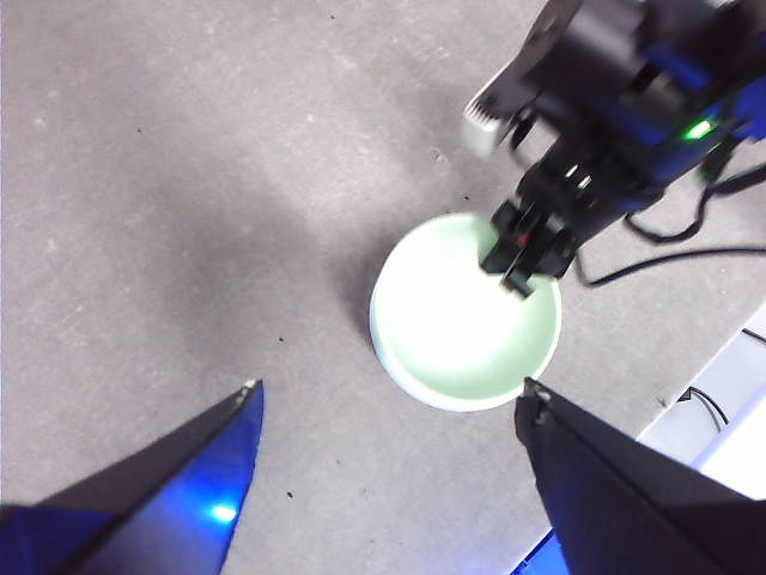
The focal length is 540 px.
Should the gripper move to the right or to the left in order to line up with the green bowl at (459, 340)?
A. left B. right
B
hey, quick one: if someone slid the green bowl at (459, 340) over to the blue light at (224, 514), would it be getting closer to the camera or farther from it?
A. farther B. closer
B
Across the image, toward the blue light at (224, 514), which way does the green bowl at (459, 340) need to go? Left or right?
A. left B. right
A
